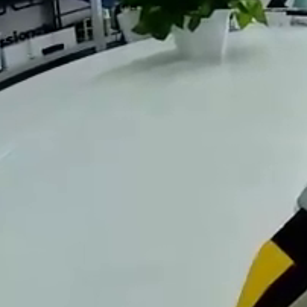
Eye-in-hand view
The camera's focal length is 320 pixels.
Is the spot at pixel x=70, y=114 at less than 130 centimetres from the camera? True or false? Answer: True.
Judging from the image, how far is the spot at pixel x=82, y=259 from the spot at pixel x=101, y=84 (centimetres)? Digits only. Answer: 53.4
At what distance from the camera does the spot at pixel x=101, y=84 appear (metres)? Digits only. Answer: 0.694
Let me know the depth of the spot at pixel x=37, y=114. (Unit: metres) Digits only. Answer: 0.587
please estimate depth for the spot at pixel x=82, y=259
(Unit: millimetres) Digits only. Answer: 213
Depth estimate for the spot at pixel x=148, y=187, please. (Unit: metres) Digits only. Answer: 0.277
